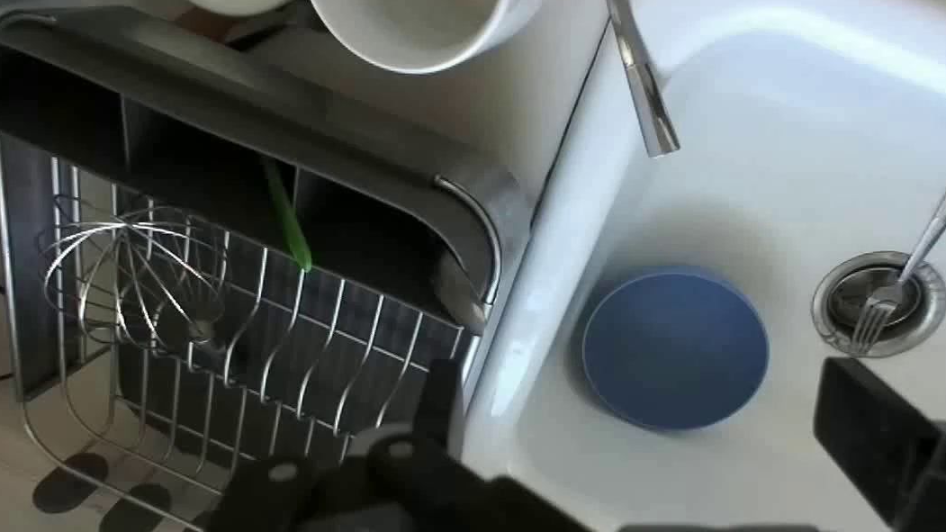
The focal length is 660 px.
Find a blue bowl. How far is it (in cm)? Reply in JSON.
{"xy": [675, 351], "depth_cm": 62.1}
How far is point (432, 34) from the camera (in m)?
0.372
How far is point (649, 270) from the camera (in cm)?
59.7
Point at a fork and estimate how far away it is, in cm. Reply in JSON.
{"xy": [932, 225], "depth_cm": 57.3}
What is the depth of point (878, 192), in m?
0.566
